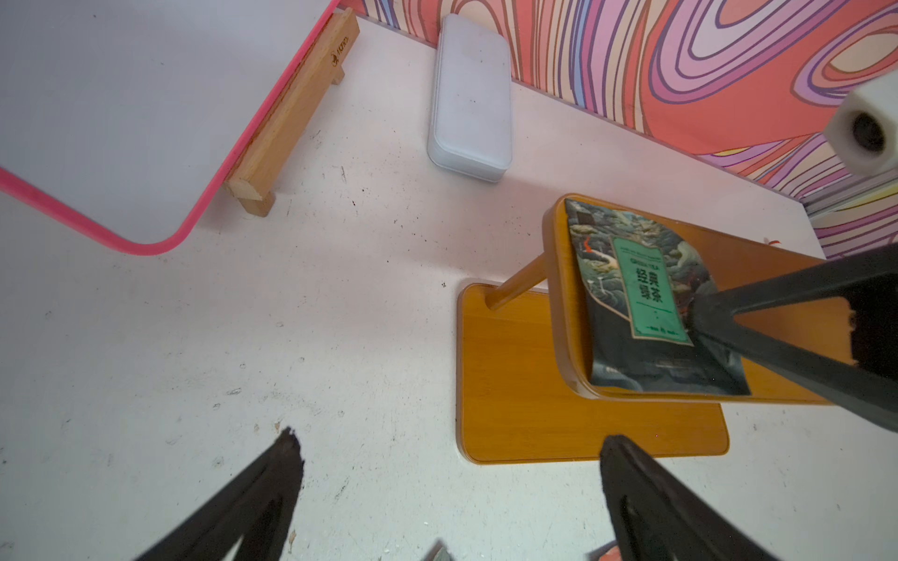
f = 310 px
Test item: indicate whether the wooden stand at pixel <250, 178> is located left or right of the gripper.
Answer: Left
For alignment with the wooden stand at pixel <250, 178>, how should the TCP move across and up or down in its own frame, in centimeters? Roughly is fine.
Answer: Left 13 centimeters, up 5 centimeters
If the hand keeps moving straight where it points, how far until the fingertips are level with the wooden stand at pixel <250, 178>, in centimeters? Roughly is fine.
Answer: 14 centimeters
